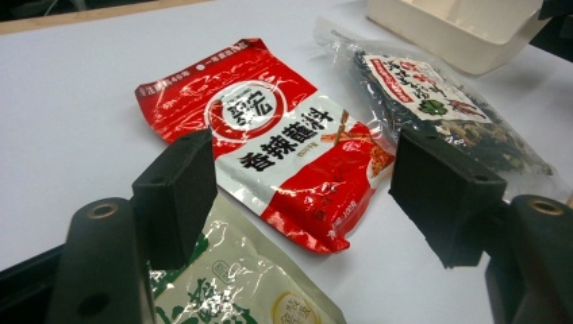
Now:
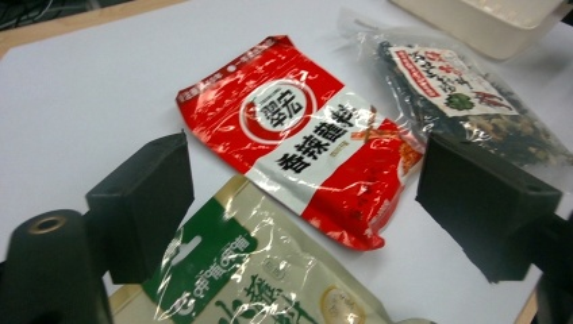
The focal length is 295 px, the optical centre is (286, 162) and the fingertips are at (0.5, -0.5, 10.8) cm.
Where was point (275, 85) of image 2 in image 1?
[245, 86]
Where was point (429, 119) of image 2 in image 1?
[401, 122]
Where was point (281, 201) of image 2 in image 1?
[241, 200]
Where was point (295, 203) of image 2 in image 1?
[255, 202]
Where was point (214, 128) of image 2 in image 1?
[176, 125]
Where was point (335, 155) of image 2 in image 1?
[302, 156]
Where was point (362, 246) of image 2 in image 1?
[325, 249]
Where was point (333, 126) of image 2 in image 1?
[302, 127]
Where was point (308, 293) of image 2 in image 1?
[260, 299]
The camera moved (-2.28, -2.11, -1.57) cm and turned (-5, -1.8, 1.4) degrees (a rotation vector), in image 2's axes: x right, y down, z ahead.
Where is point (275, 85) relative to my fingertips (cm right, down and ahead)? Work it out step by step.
Match in image 1: (245, 86)
Lens distortion: small
Corrected for the turn = (245, 86) rotated by (5, 1.8, -1.4) degrees = (251, 59)
Disparity in y = 59 − 85 = -26 px
Pixels from centre = 59 − 162 = -103 px
Depth = (focal length × move down − pixels from centre × move ahead) ÷ disparity = (295 × (-2.11) − (-103) × (-1.57)) ÷ (-26) = (-622.45 − 161.71) ÷ (-26) = -784.16 ÷ (-26) = 30.2 cm
Right of the camera = (x − centre x) × depth ÷ focal length = (275 − 286) × 30.2 ÷ 295 = -1.1 cm
Down from the camera = (y − centre y) × depth ÷ focal length = (85 − 162) × 30.2 ÷ 295 = -7.9 cm
Offset = (right, down, depth) − fingertips = (-1.1, -7.9, 30.2) − (0.5, -0.5, 10.8) = (-1.6, -7.4, 19.4) cm
If I closed now, would that point be between the fingertips? no
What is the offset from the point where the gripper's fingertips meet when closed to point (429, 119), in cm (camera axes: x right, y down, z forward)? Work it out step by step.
Match in image 1: (401, 122)
Lens distortion: small
Corrected for the turn = (401, 122) rotated by (5, 1.8, -1.4) degrees = (412, 92)
Disparity in y = 92 − 119 = -27 px
Pixels from centre = 92 − 162 = -70 px
Depth = (focal length × move down − pixels from centre × move ahead) ÷ disparity = (295 × (-2.11) − (-70) × (-1.57)) ÷ (-27) = (-622.45 − 109.9) ÷ (-27) = -732.35 ÷ (-27) = 27.1 cm
Right of the camera = (x − centre x) × depth ÷ focal length = (429 − 286) × 27.1 ÷ 295 = 13.1 cm
Down from the camera = (y − centre y) × depth ÷ focal length = (119 − 162) × 27.1 ÷ 295 = -4.0 cm
Offset = (right, down, depth) − fingertips = (13.1, -4.0, 27.1) − (0.5, -0.5, 10.8) = (12.6, -3.5, 16.3) cm
If I closed now, would that point be between the fingertips? no
